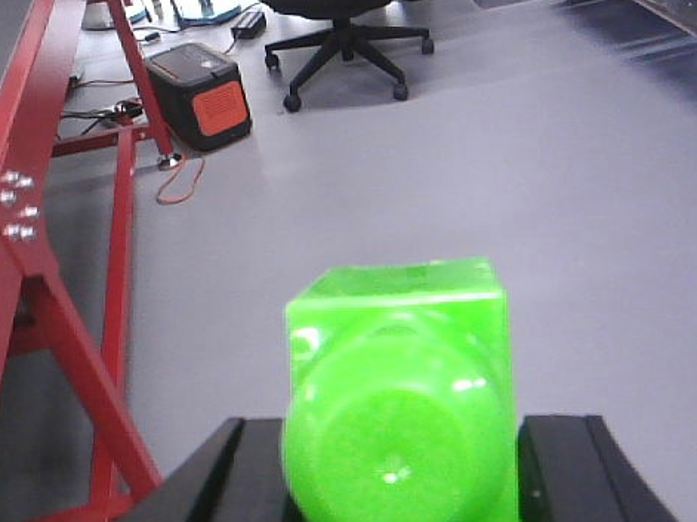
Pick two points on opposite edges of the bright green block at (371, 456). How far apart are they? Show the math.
True size ≈ 2.8 cm
Edge pixels: (281, 461), (516, 449)
Apparent size = sqrt((516 - 281)^2 + (461 - 449)^2) = 235 px
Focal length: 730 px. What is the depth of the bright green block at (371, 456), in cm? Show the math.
Distance from the camera = focal length * true size / apparent size = 730 * 2.8 / 235 = 8.7 cm
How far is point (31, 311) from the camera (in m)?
0.908
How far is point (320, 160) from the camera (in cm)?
225.9
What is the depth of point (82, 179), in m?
2.301
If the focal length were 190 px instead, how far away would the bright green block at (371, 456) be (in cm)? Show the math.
Distance from the camera = focal length * true size / apparent size = 190 * 2.8 / 235 = 2.3 cm
